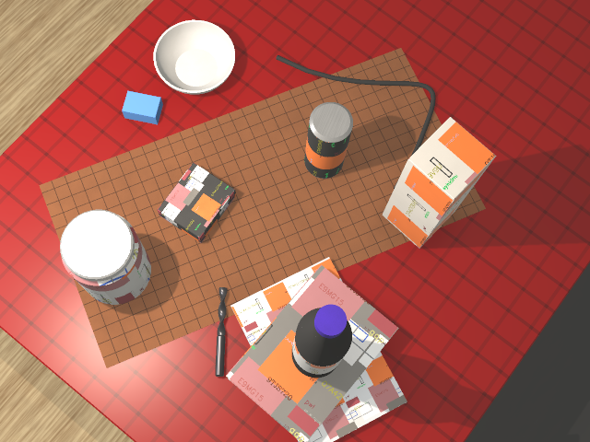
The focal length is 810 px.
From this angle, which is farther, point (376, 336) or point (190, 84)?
point (190, 84)

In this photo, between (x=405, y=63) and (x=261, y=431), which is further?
(x=405, y=63)

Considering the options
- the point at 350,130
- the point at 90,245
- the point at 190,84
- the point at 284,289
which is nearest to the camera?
the point at 90,245

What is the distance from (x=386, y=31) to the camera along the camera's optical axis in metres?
1.160

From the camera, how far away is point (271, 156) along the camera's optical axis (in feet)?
3.597

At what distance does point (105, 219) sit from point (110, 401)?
235mm

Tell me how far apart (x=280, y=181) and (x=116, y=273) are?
0.277 m

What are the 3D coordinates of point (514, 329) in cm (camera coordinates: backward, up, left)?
(-103.9, -13.9, -28.3)

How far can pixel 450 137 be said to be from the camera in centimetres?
89.1

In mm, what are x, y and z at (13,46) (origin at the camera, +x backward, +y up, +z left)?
(-2136, 462, 744)

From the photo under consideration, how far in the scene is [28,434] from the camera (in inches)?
72.80

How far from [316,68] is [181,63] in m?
0.190

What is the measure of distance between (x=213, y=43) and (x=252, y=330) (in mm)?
406

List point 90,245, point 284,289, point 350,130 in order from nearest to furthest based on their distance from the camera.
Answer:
1. point 90,245
2. point 350,130
3. point 284,289

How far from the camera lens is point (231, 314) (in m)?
1.031

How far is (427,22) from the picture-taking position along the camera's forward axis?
116.6cm

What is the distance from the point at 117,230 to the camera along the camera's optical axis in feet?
3.009

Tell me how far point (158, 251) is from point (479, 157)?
1.409 ft

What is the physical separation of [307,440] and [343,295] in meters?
0.182

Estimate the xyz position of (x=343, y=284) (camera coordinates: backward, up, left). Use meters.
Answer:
(-1.014, -0.080, -0.061)

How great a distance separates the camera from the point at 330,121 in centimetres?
96.9

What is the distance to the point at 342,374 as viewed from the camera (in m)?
0.981
